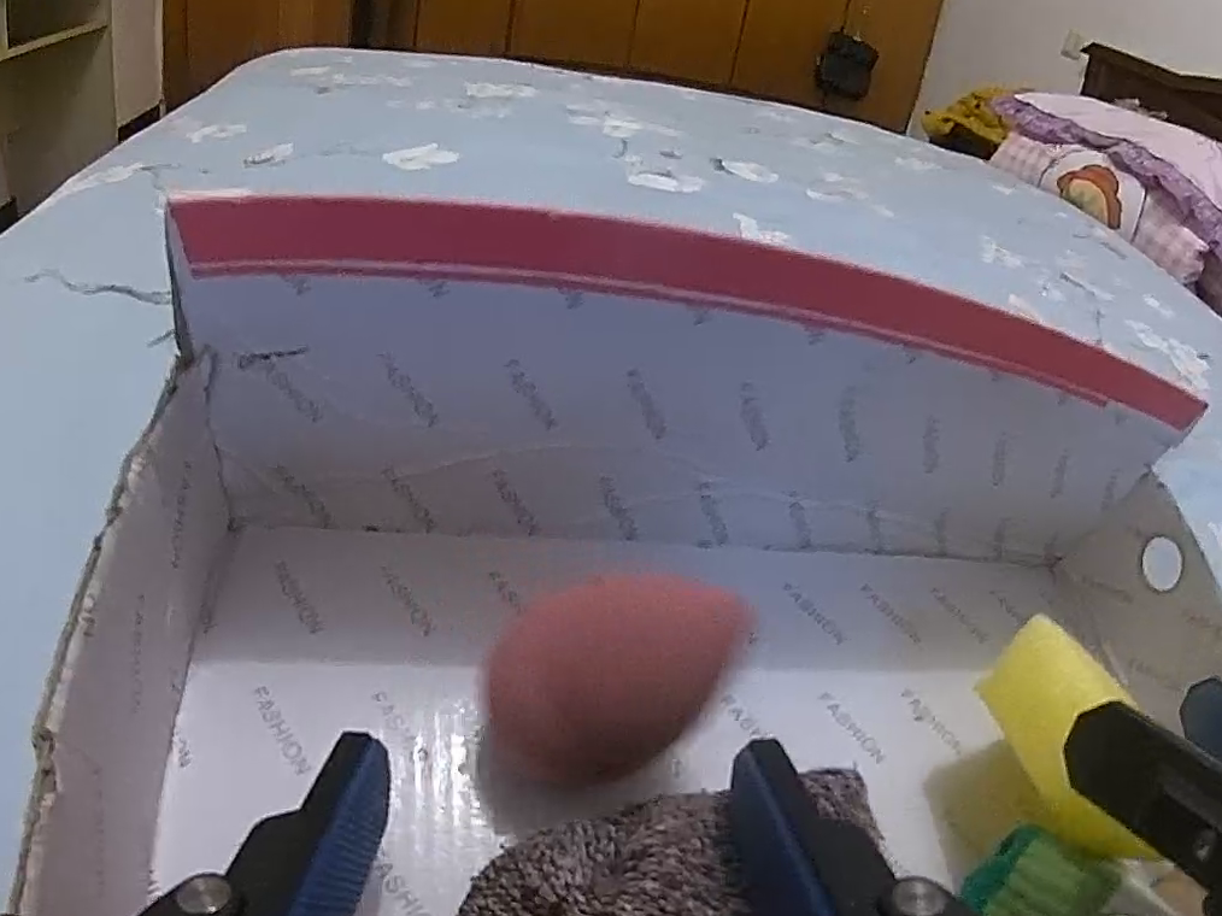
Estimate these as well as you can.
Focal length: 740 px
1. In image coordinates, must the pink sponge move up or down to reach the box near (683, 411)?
up
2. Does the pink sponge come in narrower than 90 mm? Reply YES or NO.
YES
